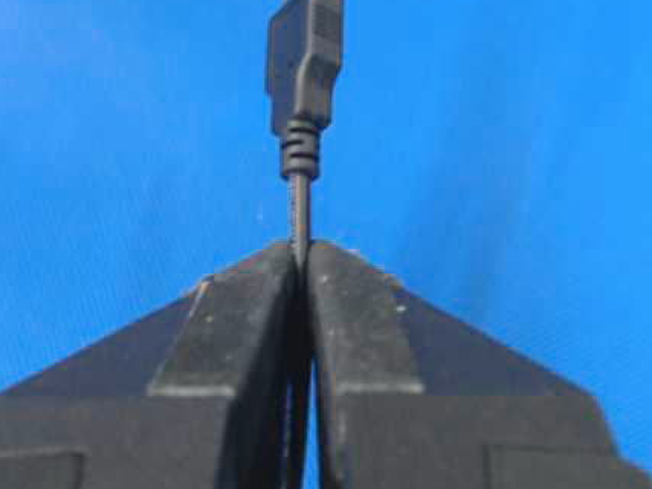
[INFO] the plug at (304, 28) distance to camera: 16.5 centimeters
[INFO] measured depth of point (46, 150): 22.7 centimeters
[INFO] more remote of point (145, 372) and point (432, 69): Point (432, 69)
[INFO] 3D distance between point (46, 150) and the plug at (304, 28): 8.8 centimeters
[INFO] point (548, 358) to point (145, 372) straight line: 14.5 centimeters
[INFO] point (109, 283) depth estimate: 21.6 centimeters
